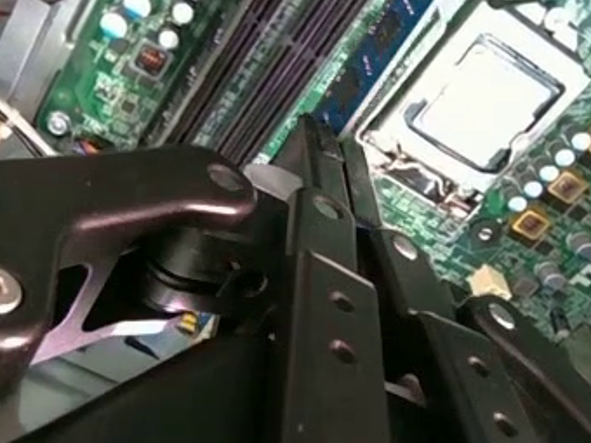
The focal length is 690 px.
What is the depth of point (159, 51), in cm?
20.8
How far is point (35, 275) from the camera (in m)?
0.079
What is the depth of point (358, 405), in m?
0.077
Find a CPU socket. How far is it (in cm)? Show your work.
Location: (498, 82)
Edges: (408, 185), (540, 29)
Size in pixels = sqrt((540 - 408)^2 + (185 - 29)^2) = 204 px
Physical size ≈ 6.5 cm
Distance = focal length * physical size / size in pixels = 690 * 6.5 / 204 = 22.0 cm
